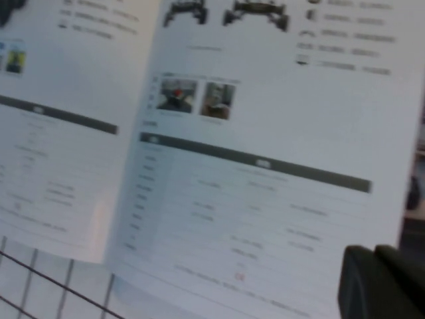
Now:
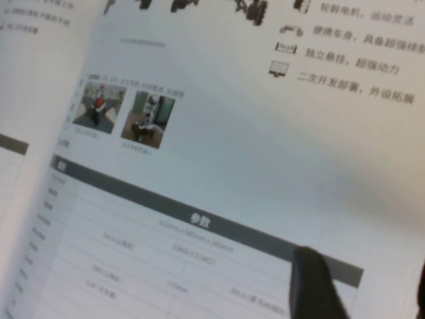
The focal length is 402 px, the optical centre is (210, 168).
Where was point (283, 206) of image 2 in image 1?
[315, 145]
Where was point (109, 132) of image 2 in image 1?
[190, 112]
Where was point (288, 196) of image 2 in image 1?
[318, 139]
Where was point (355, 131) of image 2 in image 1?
[355, 93]
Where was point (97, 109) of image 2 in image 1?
[177, 97]
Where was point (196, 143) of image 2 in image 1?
[253, 114]
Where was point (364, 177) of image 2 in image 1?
[363, 121]
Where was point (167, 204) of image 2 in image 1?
[239, 155]
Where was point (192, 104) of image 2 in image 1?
[246, 88]
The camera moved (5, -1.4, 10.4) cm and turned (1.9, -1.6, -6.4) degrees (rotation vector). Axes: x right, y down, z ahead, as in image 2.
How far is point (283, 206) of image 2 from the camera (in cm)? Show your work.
Match in image 1: (315, 145)
Lens distortion: small
With the camera's turn undone = (315, 145) rotated by (-1.9, 1.6, 6.4) degrees = (328, 171)
Shift in x = 328 − 283 = 45 px
Pixels from centre = 328 − 210 = 118 px
Depth = (focal length × move right − pixels from centre × move ahead) / shift = (402 × 5 − 118 × 10.4) / 45 = (2010 − 1227.2) / 45 = 782.8 / 45 = 17.4 cm
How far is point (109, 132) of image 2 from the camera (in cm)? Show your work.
Match in image 1: (190, 112)
Lens distortion: small
With the camera's turn undone = (190, 112) rotated by (-1.9, 1.6, 6.4) degrees = (207, 124)
Shift in x = 207 − 109 = 98 px
Pixels from centre = 207 − 210 = -3 px
Depth = (focal length × move right − pixels from centre × move ahead) / shift = (402 × 5 − (-3) × 10.4) / 98 = (2010 − (-31.2)) / 98 = 2041.2 / 98 = 20.8 cm
